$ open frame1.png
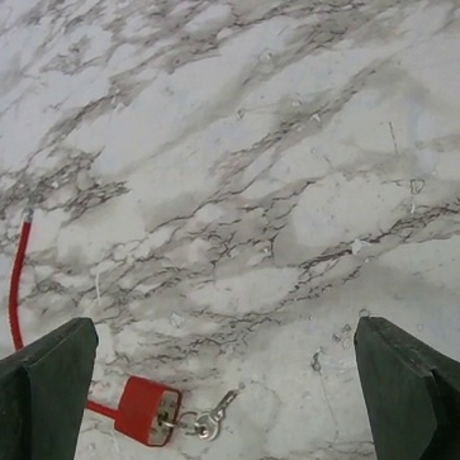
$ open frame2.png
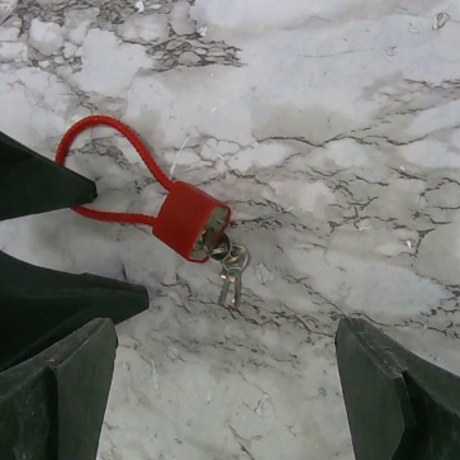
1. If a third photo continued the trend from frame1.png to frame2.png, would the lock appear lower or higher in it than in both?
Higher
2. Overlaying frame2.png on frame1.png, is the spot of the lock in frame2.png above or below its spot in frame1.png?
Above
